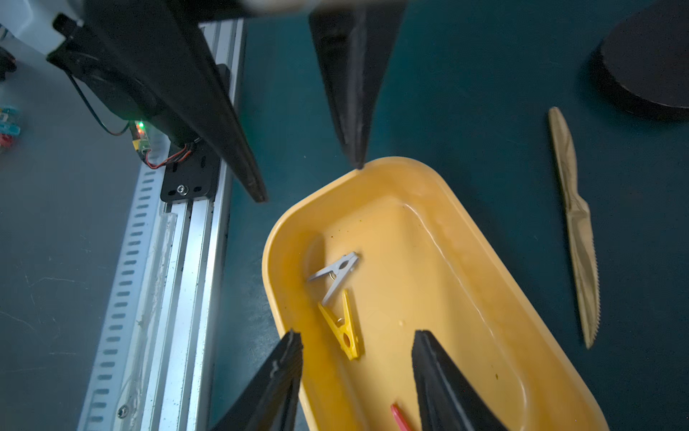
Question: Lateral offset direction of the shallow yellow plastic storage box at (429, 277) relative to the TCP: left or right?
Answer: right

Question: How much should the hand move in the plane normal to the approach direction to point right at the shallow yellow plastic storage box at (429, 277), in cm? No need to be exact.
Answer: right by 7 cm, down by 7 cm

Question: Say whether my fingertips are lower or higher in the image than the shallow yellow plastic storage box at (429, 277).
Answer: lower

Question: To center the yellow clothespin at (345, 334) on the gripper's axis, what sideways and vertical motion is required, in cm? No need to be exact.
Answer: left by 1 cm, down by 11 cm

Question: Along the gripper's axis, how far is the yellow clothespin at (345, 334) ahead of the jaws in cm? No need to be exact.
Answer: 10 cm

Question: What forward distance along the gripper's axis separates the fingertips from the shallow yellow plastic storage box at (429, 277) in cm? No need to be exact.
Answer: 13 cm

